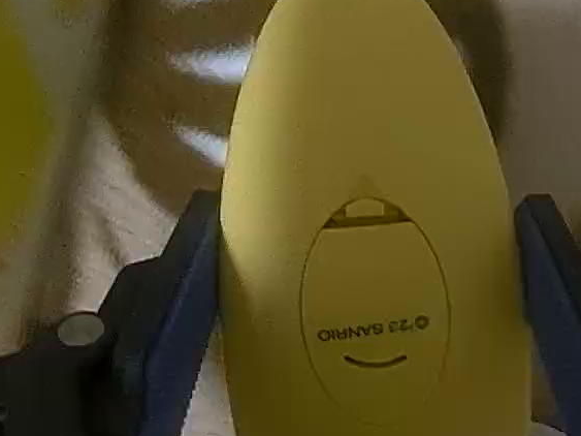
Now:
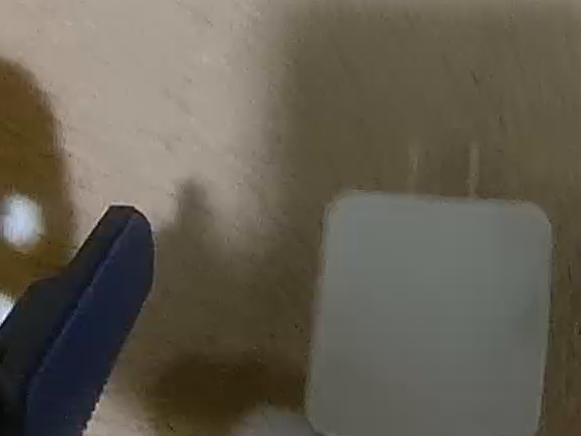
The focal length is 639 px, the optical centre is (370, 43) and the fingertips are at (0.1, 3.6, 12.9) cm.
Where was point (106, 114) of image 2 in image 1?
out of view
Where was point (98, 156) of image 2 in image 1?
[534, 11]
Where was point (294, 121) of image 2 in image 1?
out of view
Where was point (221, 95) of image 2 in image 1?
out of view
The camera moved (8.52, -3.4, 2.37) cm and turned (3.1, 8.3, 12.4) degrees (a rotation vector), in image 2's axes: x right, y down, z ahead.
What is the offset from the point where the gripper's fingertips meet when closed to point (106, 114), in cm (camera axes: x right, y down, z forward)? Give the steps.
In image 1: out of view, so can't triangulate
Depth ≈ 15.3 cm
Right of the camera ≈ -6.7 cm
Down from the camera ≈ 1.8 cm
Offset = (right, down, depth) - fingertips = (-6.7, 1.8, 15.3) - (0.1, 3.6, 12.9) = (-6.8, -1.8, 2.4) cm
Would the fingertips close on that exact spot? no
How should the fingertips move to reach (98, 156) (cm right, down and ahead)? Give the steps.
In image 1: (534, 11)
Lens distortion: too large to triangulate
Depth ≈ 14.8 cm
Right of the camera ≈ -6.8 cm
Down from the camera ≈ 2.8 cm
Offset = (right, down, depth) - fingertips = (-6.8, 2.8, 14.8) - (0.1, 3.6, 12.9) = (-6.9, -0.8, 1.9) cm
Would the fingertips close on that exact spot? no
